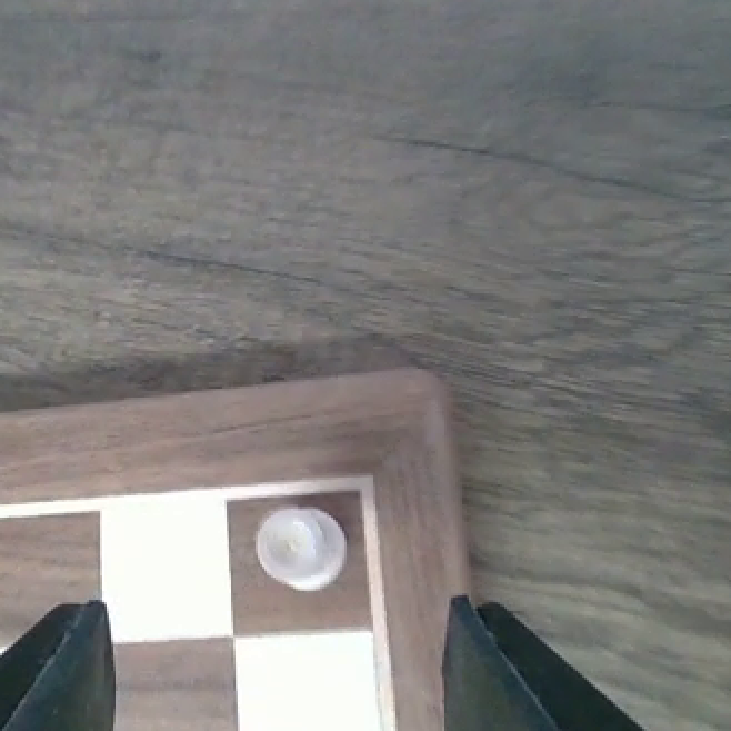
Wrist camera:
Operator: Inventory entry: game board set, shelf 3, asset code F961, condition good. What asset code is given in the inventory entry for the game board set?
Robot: The asset code given is F961.
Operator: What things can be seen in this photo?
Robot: The photo shows a corner of a checkered board, a small round whitish piece on it, a wood-grain surface and two dark gripper fingers.
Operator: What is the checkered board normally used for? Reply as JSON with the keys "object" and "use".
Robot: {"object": "checkered board", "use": "playing board games such as chess or checkers"}
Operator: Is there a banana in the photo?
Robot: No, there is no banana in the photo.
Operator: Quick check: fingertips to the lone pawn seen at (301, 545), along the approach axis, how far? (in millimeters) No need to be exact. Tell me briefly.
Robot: Close to 60 mm.
